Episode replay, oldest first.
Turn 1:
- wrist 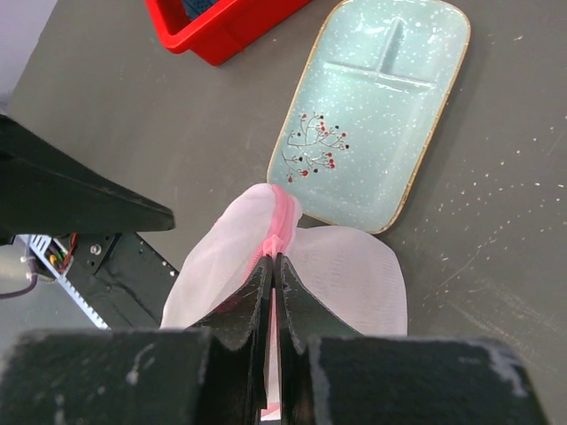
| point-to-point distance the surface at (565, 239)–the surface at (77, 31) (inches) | 26.3 |
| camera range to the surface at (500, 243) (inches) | 11.4 |
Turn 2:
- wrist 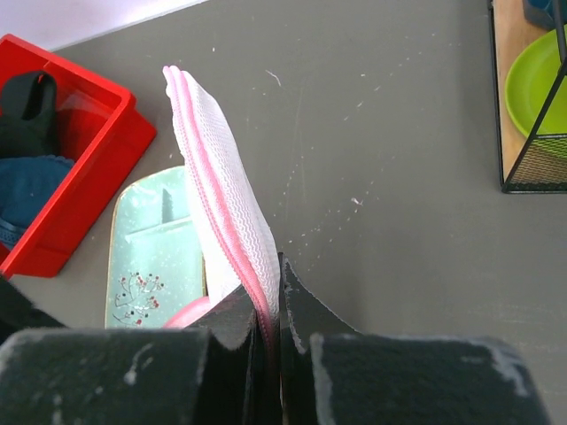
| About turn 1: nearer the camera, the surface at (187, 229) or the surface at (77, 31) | surface at (187, 229) |
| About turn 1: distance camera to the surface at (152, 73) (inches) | 18.0 |
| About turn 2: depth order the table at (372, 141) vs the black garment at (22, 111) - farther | black garment |
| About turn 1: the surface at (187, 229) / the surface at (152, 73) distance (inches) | 8.6 |
